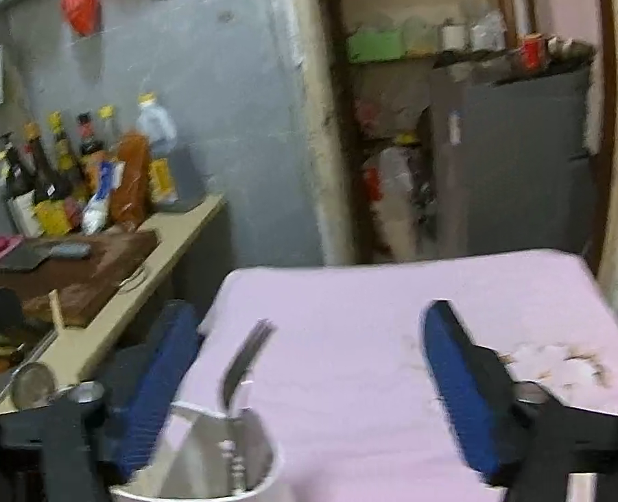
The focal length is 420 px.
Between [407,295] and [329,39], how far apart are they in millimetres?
622

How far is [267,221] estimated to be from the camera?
37.25 inches

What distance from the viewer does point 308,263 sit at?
991mm

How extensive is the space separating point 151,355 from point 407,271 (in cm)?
48.3

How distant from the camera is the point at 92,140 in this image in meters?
0.864

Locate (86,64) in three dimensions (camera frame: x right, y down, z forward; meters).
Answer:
(-0.521, -0.419, 0.812)

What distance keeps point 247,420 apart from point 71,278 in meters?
0.529

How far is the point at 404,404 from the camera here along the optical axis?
375 millimetres

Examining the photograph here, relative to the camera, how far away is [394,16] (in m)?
1.834

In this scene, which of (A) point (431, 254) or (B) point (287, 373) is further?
(A) point (431, 254)

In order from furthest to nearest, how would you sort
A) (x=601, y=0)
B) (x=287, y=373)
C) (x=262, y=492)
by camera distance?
(x=601, y=0), (x=287, y=373), (x=262, y=492)

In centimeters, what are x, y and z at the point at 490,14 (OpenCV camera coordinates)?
(85.6, -107.0, 160.1)

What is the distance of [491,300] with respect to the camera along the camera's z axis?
0.474 meters

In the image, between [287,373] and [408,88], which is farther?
[408,88]

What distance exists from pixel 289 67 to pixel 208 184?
318 mm

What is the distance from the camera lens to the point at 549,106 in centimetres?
104.8

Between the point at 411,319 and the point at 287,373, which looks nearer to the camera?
the point at 287,373

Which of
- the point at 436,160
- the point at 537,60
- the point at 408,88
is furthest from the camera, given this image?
the point at 408,88

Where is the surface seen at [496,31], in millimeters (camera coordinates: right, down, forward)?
(883, -991, 1625)

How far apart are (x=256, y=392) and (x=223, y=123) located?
609 millimetres

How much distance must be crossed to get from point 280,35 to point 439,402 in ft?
2.287

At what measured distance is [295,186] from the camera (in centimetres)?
89.9

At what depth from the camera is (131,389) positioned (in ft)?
0.267
